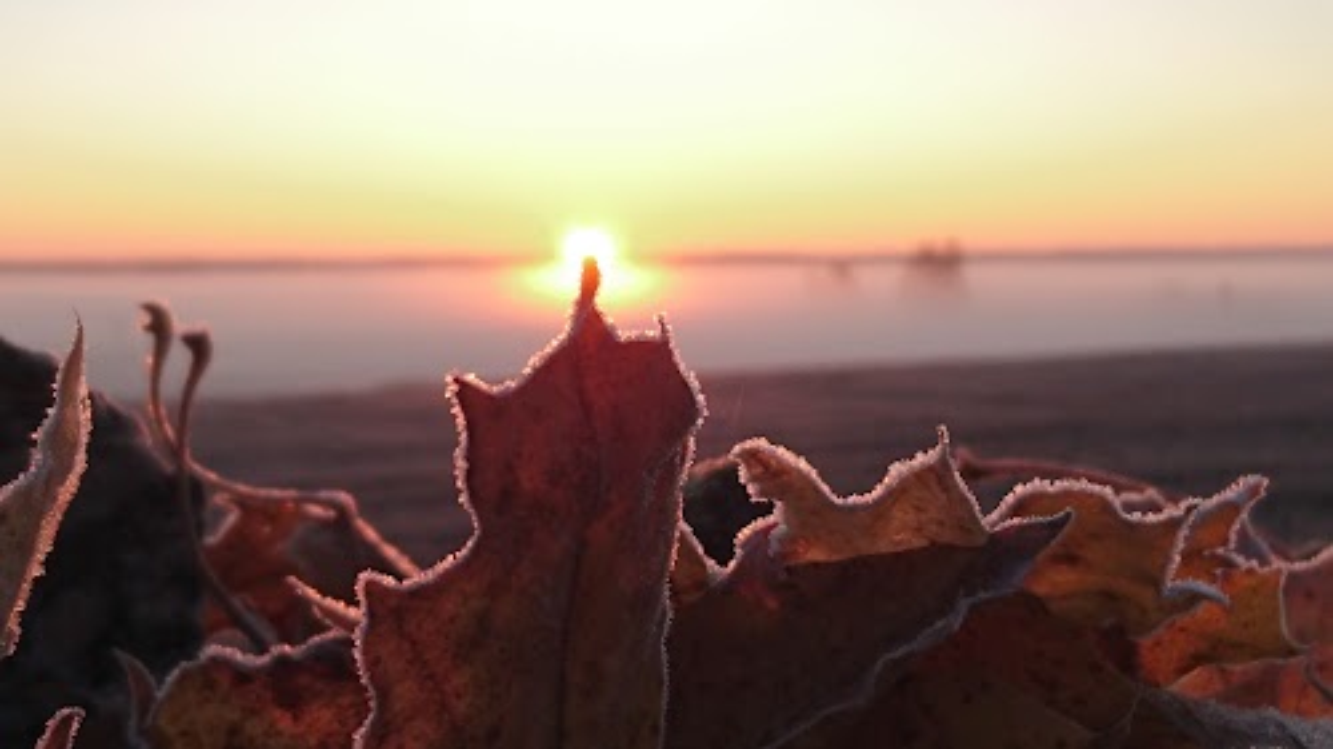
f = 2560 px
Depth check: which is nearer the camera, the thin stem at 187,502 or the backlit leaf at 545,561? the backlit leaf
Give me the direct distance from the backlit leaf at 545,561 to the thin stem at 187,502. 13.9 centimetres
